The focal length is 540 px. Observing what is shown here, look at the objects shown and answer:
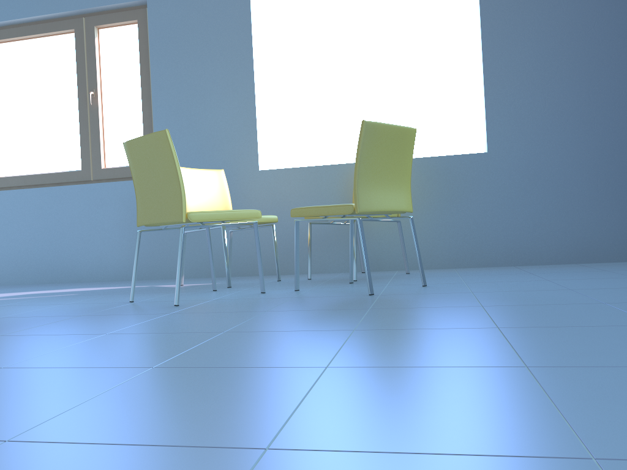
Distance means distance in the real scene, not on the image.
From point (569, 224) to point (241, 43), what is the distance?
7.92 ft

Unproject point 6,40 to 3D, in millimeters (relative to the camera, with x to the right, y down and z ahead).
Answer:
(-2339, -1481, 4136)

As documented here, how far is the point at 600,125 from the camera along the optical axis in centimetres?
323

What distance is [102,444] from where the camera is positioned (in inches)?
26.6

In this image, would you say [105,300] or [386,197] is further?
[105,300]

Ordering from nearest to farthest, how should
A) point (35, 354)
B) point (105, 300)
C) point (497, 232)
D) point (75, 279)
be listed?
point (35, 354), point (105, 300), point (497, 232), point (75, 279)

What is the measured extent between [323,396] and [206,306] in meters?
1.31

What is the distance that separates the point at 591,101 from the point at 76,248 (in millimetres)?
3568

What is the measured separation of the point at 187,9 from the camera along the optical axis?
3759 millimetres

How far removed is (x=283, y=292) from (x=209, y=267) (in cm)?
139

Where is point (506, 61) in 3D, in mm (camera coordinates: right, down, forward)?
(1183, -1066, 3334)

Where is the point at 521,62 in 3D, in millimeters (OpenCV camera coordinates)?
(1273, -1056, 3315)

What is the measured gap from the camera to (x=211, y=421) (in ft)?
2.43

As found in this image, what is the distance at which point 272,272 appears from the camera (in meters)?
3.65

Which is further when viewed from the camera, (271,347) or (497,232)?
(497,232)

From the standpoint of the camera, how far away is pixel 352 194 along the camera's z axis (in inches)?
133

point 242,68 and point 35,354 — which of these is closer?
point 35,354

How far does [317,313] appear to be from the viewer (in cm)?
173

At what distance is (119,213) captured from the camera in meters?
3.88

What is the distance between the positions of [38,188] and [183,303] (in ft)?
7.97

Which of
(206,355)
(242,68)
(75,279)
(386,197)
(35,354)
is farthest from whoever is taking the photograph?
(75,279)

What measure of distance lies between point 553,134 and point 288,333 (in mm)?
2572

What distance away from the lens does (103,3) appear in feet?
12.8
